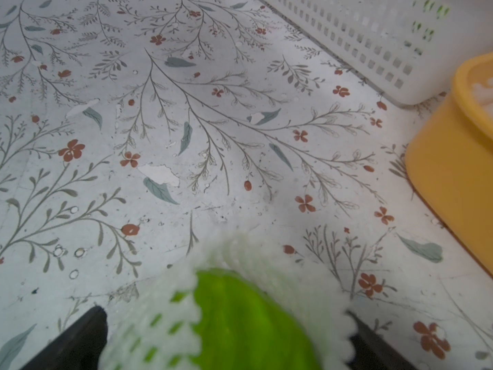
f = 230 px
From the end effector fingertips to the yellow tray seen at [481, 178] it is 0.157 metres.
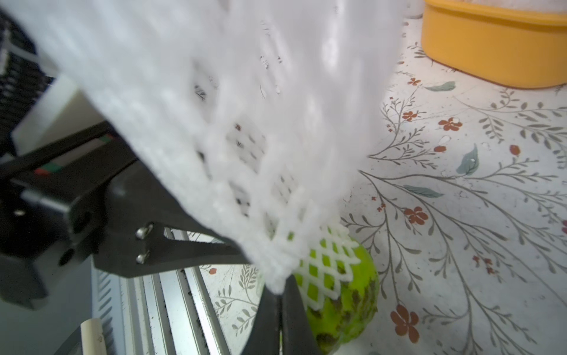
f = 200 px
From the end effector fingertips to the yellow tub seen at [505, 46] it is 0.252 metres.
